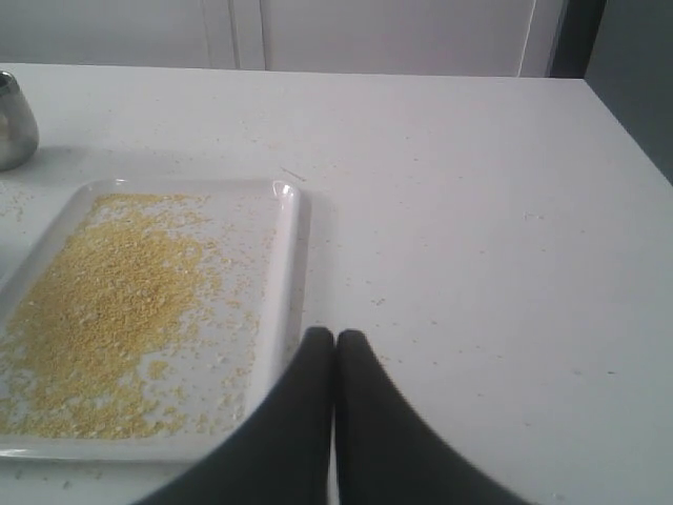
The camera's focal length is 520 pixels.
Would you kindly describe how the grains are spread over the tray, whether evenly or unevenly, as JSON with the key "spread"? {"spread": "uneven"}
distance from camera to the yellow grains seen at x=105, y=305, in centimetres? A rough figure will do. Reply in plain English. It's about 35 centimeters away.
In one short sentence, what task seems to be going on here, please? A gripper seems to be working near a tray of scattered grains, perhaps to scoop or gather them.
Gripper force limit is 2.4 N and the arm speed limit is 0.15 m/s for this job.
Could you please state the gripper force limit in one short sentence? The gripper force limit is 2.4 N.
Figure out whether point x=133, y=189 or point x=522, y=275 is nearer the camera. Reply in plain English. Closer: point x=522, y=275
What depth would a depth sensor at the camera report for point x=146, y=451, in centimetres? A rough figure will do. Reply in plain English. Depth: 27 centimeters.
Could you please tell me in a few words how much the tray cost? Can't tell from the photo.
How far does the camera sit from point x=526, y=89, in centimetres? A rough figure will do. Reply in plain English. It's roughly 65 centimeters from the lens.
